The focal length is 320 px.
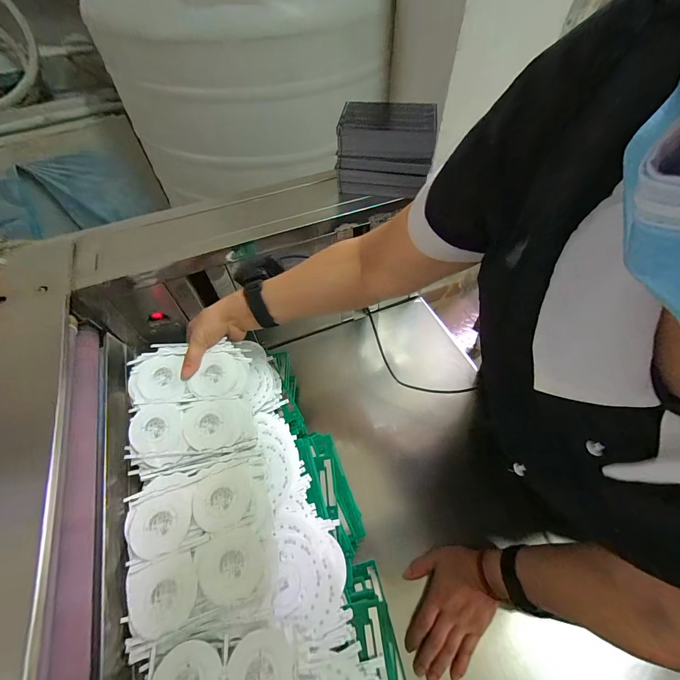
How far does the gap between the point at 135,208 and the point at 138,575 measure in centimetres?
160.5

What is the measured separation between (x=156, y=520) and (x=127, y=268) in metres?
0.347

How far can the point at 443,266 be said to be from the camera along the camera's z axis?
321mm

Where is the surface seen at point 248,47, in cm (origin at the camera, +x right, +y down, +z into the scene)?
(-21.8, -69.8, 77.3)

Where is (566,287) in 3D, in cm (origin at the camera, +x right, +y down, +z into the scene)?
(13.7, -3.2, 19.6)

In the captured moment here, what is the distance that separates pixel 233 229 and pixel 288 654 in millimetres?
542

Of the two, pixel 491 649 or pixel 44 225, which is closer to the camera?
pixel 491 649

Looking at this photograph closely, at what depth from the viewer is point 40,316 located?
1.497ft

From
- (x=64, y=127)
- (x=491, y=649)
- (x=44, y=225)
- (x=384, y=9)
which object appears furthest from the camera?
(x=44, y=225)

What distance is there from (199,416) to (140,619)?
0.677ft

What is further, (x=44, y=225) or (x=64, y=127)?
(x=44, y=225)

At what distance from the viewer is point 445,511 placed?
0.631 metres

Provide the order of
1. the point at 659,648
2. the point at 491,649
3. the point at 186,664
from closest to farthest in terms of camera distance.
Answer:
the point at 659,648 → the point at 186,664 → the point at 491,649

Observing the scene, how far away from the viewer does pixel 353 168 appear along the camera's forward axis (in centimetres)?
52.7

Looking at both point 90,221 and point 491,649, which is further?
point 90,221

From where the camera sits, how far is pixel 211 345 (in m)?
0.460

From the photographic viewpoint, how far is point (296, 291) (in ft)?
1.356

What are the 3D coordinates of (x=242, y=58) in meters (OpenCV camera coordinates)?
(-0.239, -0.688, 0.792)

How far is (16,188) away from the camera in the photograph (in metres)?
1.225

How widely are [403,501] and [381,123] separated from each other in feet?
3.112

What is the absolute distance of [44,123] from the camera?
1.175m

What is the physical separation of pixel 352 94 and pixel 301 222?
792 mm

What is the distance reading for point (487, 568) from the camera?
0.444 metres
